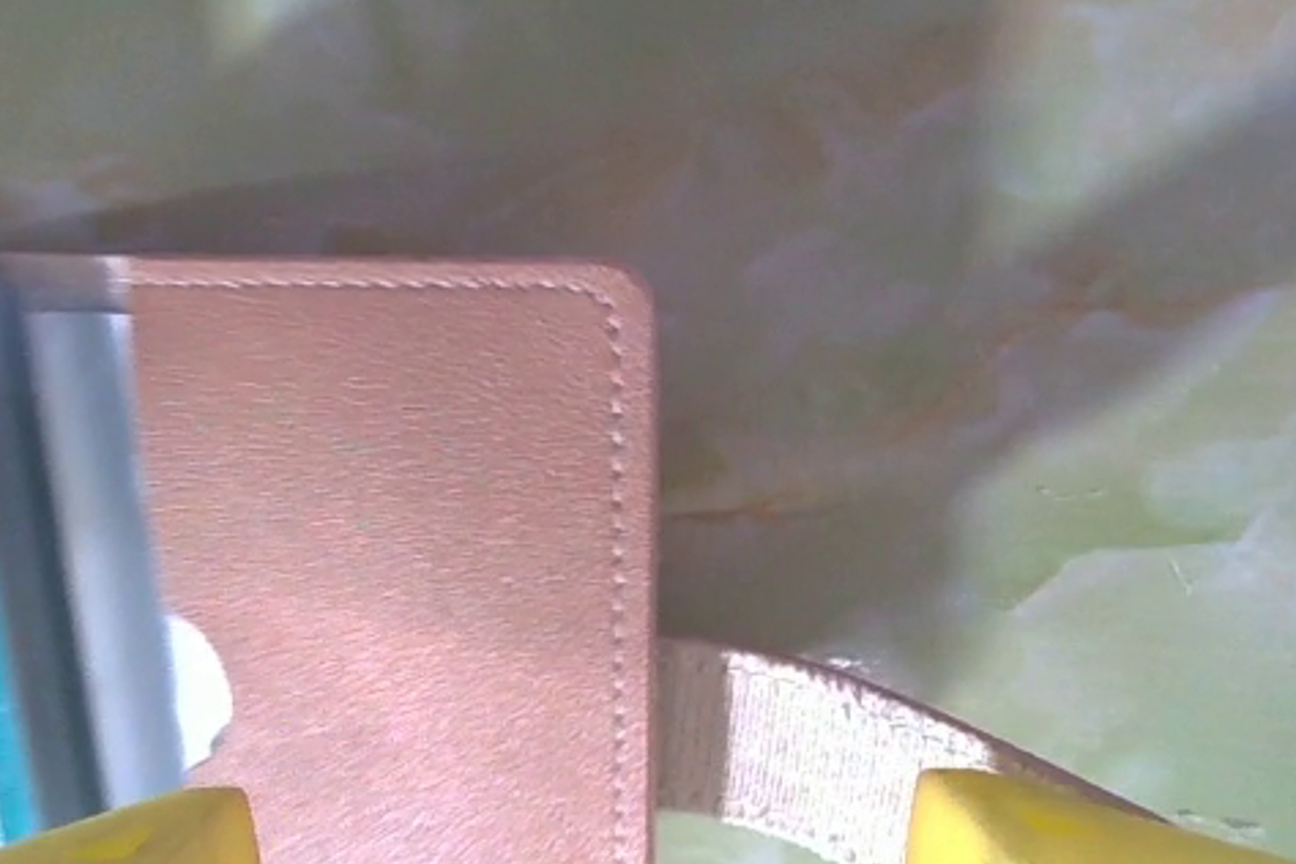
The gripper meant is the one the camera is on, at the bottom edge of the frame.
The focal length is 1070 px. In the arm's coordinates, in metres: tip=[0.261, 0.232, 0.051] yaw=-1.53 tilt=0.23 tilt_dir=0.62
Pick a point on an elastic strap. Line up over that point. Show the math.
Elastic strap: at (802, 756)
Spot straight below the gripper: (614, 661)
Error right in the picture: about 0.023 m
Error up in the picture: about -0.016 m
Picture right, in the arm's axes = (cos(yaw), sin(yaw)) = (cos(-1.53), sin(-1.53)) = (0.041, -0.999)
Picture up, in the arm's axes = (-sin(yaw), cos(yaw)) = (0.999, 0.041)
Move = error right * picture right + error up * picture up = 0.023 * (0.041, -0.999) + (-0.016) * (0.999, 0.041) = (-0.015, -0.024) m
Goal = tip + move = (0.261, 0.232) + (-0.015, -0.024) = (0.246, 0.208) m
Length of the move = sqrt((-0.015)^2 + (-0.024)^2) = 0.028 m
Lined up before the move (within 0.02 m)? 0.028 >= 0.02, so no
